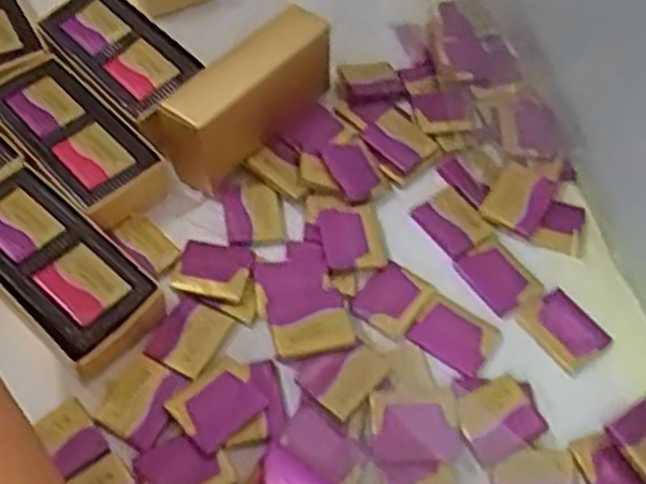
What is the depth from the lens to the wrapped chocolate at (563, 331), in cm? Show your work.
Edge pixels: (532, 298), (593, 359)
Real size across the line of sight ≈ 4.5 cm
Size in the image = √((593 - 532)² + (359 - 298)²) = 86 px
Focal length ≈ 790 px
Distance from the camera = focal length · real size / size in the image = 790 · 4.5 / 86 = 41.3 cm
